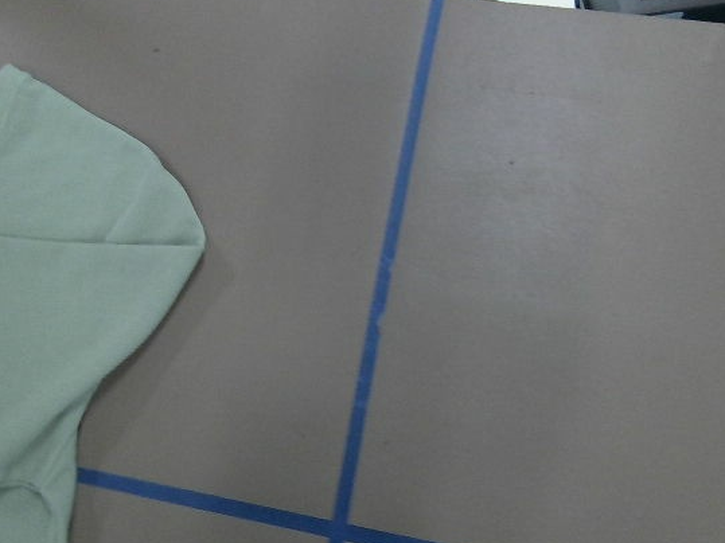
Q: depth from camera for the spot at (635, 428)
A. 1462 millimetres
B. 2834 millimetres
C. 754 millimetres
D. 389 millimetres
A: D
Q: How long would a straight line from the spot at (583, 176) to the spot at (626, 78) be?
A. 86 millimetres
B. 146 millimetres
A: A
Q: Estimate the true distance between the spot at (513, 266) and the spot at (619, 265).
A. 133 millimetres
B. 71 millimetres
C. 37 millimetres
A: B
